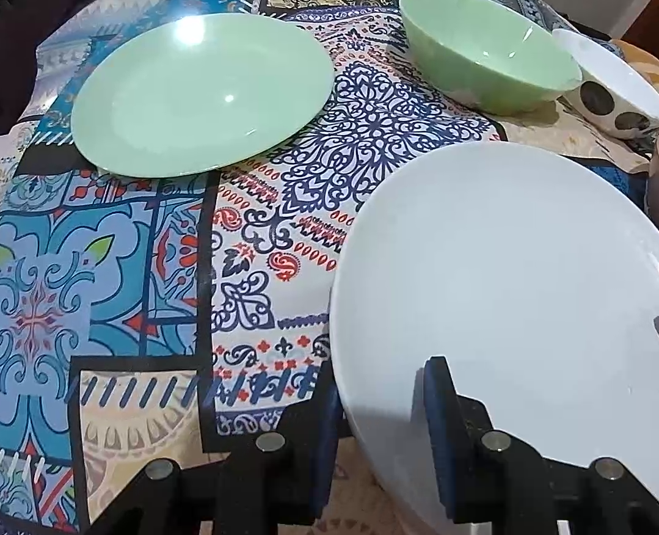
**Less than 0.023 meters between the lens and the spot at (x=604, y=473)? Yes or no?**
no

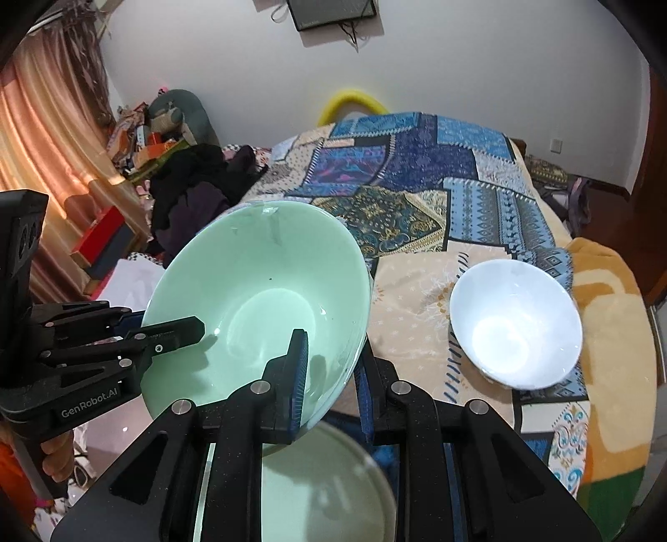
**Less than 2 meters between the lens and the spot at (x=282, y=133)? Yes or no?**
yes

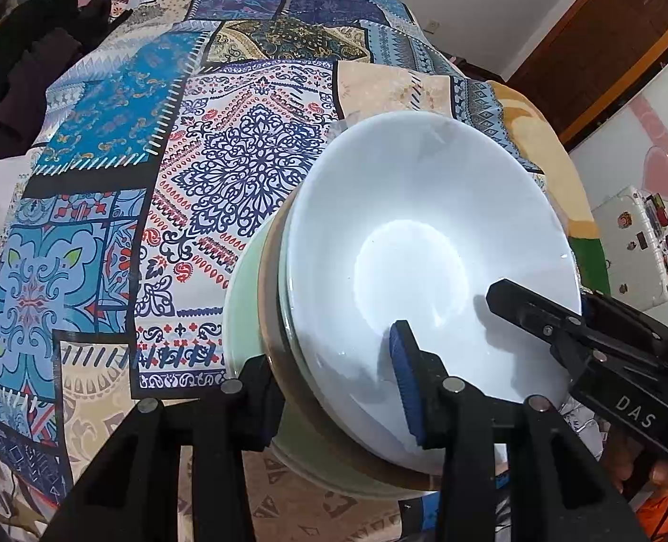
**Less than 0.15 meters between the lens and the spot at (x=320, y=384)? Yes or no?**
yes

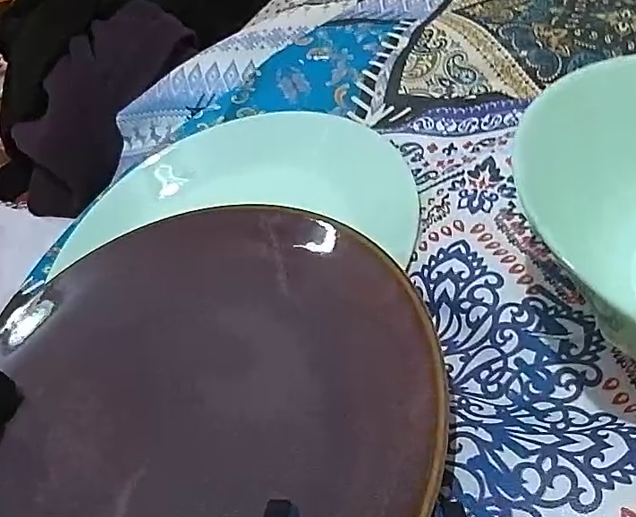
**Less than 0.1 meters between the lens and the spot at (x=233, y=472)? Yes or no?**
no

